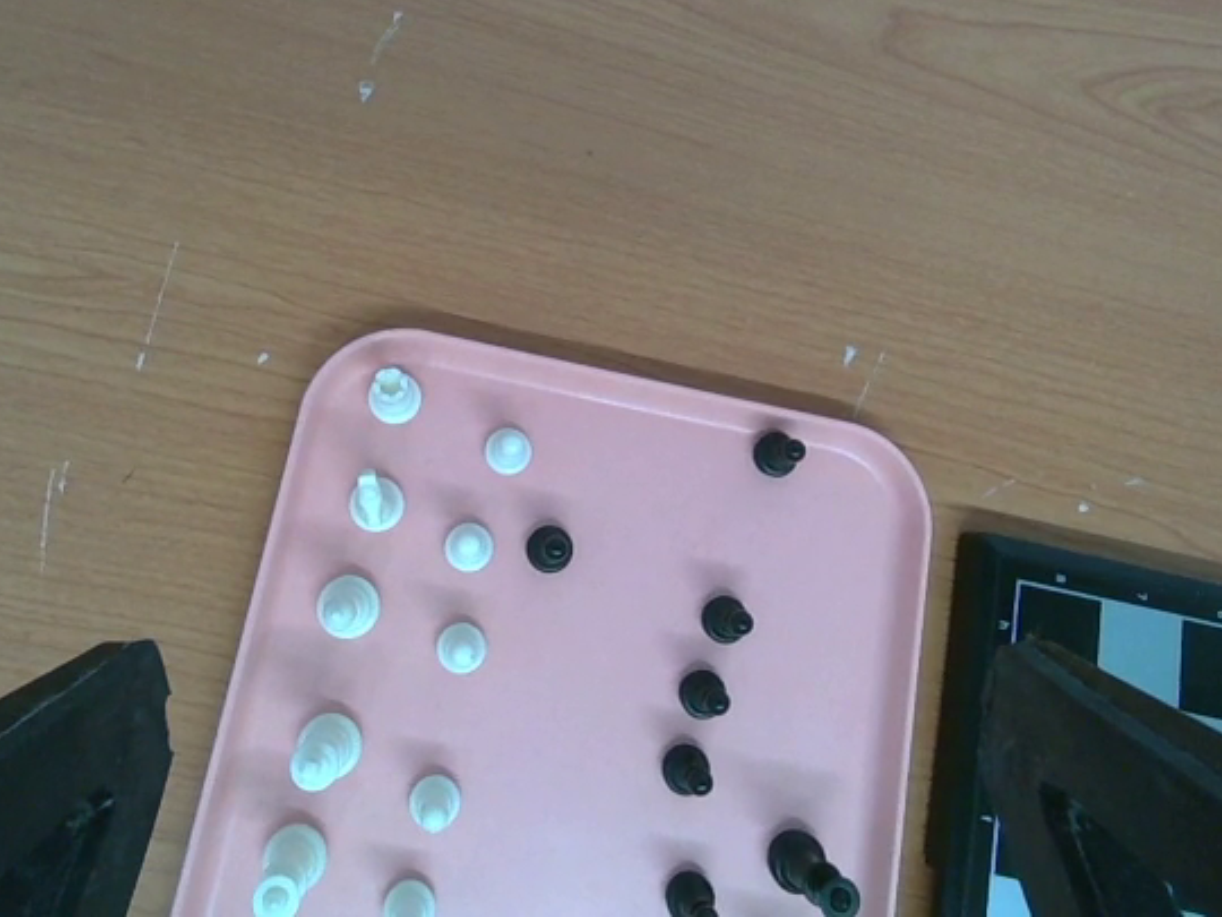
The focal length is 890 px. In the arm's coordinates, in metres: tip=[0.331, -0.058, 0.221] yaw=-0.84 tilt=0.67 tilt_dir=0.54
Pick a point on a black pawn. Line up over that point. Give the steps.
Black pawn: at (797, 861)
Going straight down, the gripper lands at: (485, 620)
Error right in the picture ≈ 0.101 m
Error up in the picture ≈ -0.076 m
Picture right, in the arm's axes = (cos(yaw), sin(yaw)) = (cos(-0.84), sin(-0.84)) = (0.667, -0.745)
Picture up, in the arm's axes = (-sin(yaw), cos(yaw)) = (0.745, 0.667)
Move = error right · picture right + error up · picture up = 0.101 · (0.667, -0.745) + (-0.076) · (0.745, 0.667) = (0.011, -0.126) m
Goal = tip + move = (0.331, -0.058) + (0.011, -0.126) = (0.342, -0.184) m
Distance to move = √(0.011² + (-0.126)²) = 0.126 m
Lined up already (within 0.02 m)? 0.126 ≥ 0.02, so no
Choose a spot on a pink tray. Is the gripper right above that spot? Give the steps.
Pink tray: at (551, 736)
Going straight down, the gripper lands at: (485, 620)
Error right in the picture ≈ 0.023 m
Error up in the picture ≈ -0.038 m
Picture right, in the arm's axes = (cos(yaw), sin(yaw)) = (cos(-0.84), sin(-0.84)) = (0.667, -0.745)
Picture up, in the arm's axes = (-sin(yaw), cos(yaw)) = (0.745, 0.667)
Move = error right · picture right + error up · picture up = 0.023 · (0.667, -0.745) + (-0.038) · (0.745, 0.667) = (-0.013, -0.042) m
Goal = tip + move = (0.331, -0.058) + (-0.013, -0.042) = (0.318, -0.100) m
Distance to move = √((-0.013)² + (-0.042)²) = 0.044 m
Lined up (within 0.02 m)? 0.044 ≥ 0.02, so no
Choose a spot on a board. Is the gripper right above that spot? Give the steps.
Board: at (1216, 650)
Going straight down, the gripper lands at: (485, 620)
Error right in the picture ≈ 0.258 m
Error up in the picture ≈ -0.013 m
Picture right, in the arm's axes = (cos(yaw), sin(yaw)) = (cos(-0.84), sin(-0.84)) = (0.667, -0.745)
Picture up, in the arm's axes = (-sin(yaw), cos(yaw)) = (0.745, 0.667)
Move = error right · picture right + error up · picture up = 0.258 · (0.667, -0.745) + (-0.013) · (0.745, 0.667) = (0.162, -0.201) m
Goal = tip + move = (0.331, -0.058) + (0.162, -0.201) = (0.493, -0.259) m
Distance to move = √(0.162² + (-0.201)²) = 0.258 m
Lined up (within 0.02 m)? 0.258 ≥ 0.02, so no
